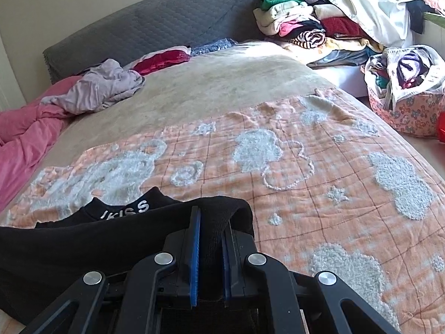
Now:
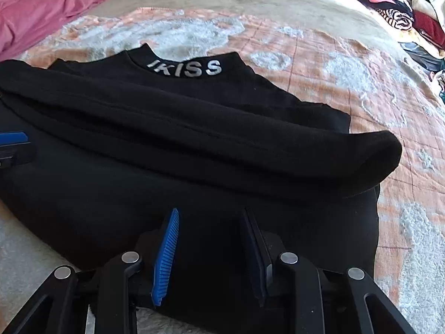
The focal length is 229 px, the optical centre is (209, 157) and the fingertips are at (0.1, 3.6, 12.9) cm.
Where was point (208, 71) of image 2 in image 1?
[140, 210]
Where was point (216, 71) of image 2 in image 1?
[145, 208]
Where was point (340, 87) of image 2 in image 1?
[244, 173]
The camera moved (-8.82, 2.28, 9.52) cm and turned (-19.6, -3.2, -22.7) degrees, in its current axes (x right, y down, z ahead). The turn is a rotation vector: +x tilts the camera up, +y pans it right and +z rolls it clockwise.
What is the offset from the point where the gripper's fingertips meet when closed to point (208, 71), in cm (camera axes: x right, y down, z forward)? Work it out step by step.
Same point in image 1: (140, 210)
Lens distortion: too large to triangulate
Estimated depth ~ 25.1 cm
Right of the camera ~ -0.1 cm
Down from the camera ~ -9.8 cm
Offset = (right, down, depth) - fingertips = (-0.1, -9.8, 25.1) - (0.1, 3.6, 12.9) = (-0.2, -13.4, 12.2) cm
If I closed now, would that point be between the fingertips? no
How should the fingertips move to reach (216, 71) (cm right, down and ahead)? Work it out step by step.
Same point in image 1: (145, 208)
Lens distortion: too large to triangulate
Estimated depth ~ 25.2 cm
Right of the camera ~ 0.9 cm
Down from the camera ~ -9.9 cm
Offset = (right, down, depth) - fingertips = (0.9, -9.9, 25.2) - (0.1, 3.6, 12.9) = (0.8, -13.5, 12.3) cm
If I closed now, would that point be between the fingertips? no
